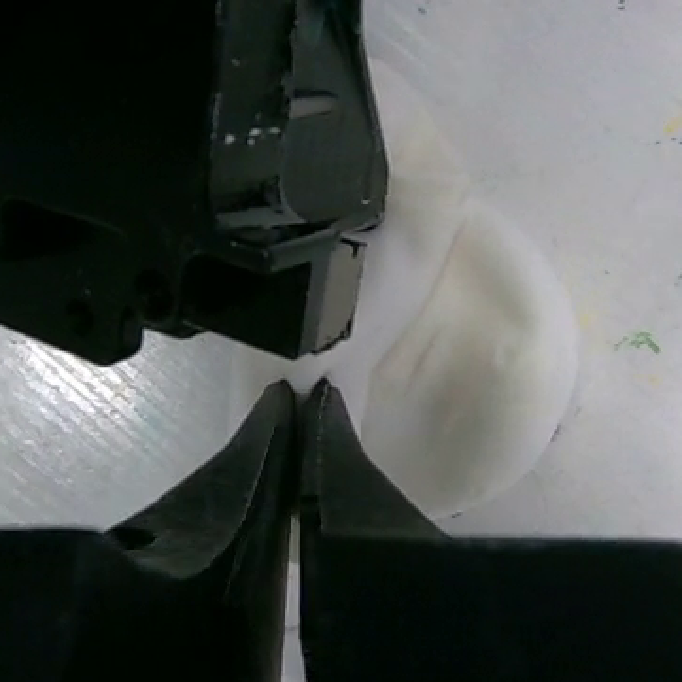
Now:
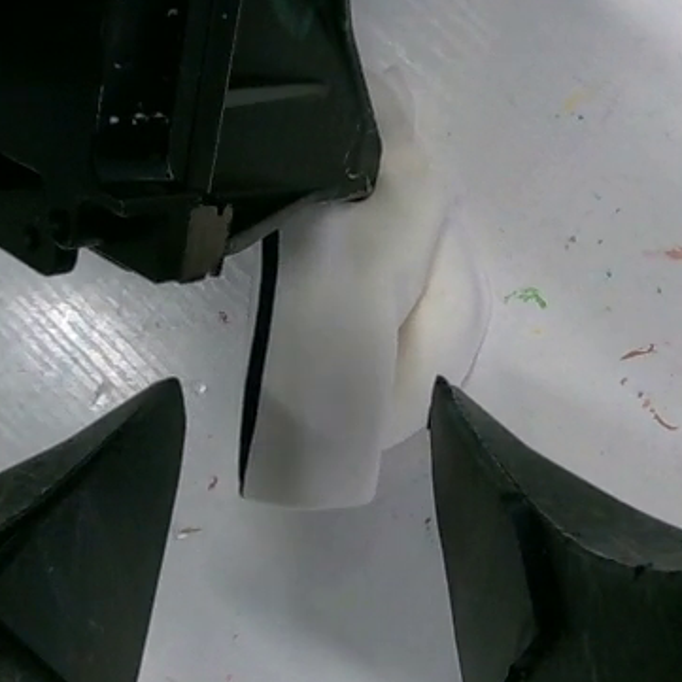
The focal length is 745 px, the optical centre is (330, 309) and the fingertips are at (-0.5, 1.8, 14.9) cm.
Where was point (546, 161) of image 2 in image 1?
[649, 193]
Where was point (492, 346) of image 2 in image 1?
[605, 399]
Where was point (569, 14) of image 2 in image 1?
[662, 30]
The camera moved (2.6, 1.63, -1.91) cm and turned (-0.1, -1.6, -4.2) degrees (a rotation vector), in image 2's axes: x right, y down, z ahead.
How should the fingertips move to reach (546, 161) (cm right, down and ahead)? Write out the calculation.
In image 1: (649, 193)
Lens distortion: small
Corrected for the turn = (649, 193) rotated by (0.1, 1.6, 4.2) degrees = (682, 215)
Parallax in x = 682 - 546 = 136 px
Pixels from centre = 682 - 330 = 352 px
Depth = (focal length * move right - pixels from centre * move ahead) / parallax = (745 * 2.6 - 352 * (-1.91)) / 136 = (1937 - (-672.32)) / 136 = 2609.32 / 136 = 19.2 cm
Right of the camera = (x - centre x) * depth / focal length = (546 - 330) * 19.2 / 745 = 5.6 cm
Down from the camera = (y - centre y) * depth / focal length = (161 - 309) * 19.2 / 745 = -3.8 cm
Offset = (right, down, depth) - fingertips = (5.6, -3.8, 19.2) - (-0.5, 1.8, 14.9) = (6.1, -5.6, 4.3) cm
Between the fingers? no
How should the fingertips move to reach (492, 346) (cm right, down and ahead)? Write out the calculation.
In image 1: (605, 399)
Lens distortion: small
Corrected for the turn = (605, 399) rotated by (0.1, 1.6, 4.2) degrees = (621, 420)
Parallax in x = 621 - 492 = 129 px
Pixels from centre = 621 - 330 = 291 px
Depth = (focal length * move right - pixels from centre * move ahead) / parallax = (745 * 2.6 - 291 * (-1.91)) / 129 = (1937 - (-555.81)) / 129 = 2492.81 / 129 = 19.3 cm
Right of the camera = (x - centre x) * depth / focal length = (492 - 330) * 19.3 / 745 = 4.2 cm
Down from the camera = (y - centre y) * depth / focal length = (346 - 309) * 19.3 / 745 = 1.0 cm
Offset = (right, down, depth) - fingertips = (4.2, 1.0, 19.3) - (-0.5, 1.8, 14.9) = (4.7, -0.8, 4.4) cm
Between the fingers? no
